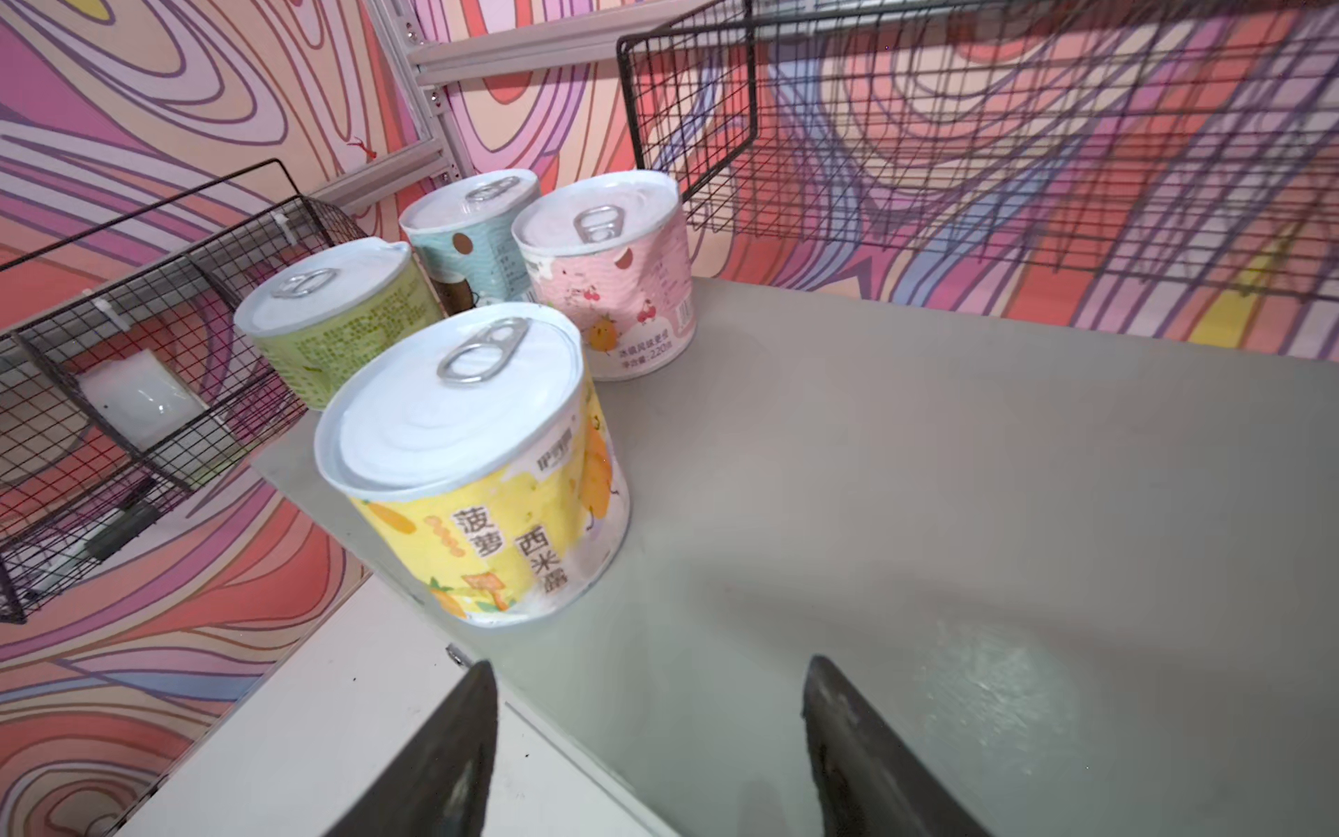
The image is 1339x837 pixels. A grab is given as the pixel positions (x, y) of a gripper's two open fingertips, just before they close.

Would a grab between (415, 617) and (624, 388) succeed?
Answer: Yes

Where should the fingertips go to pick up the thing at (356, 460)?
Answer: [[358, 545], [613, 389]]

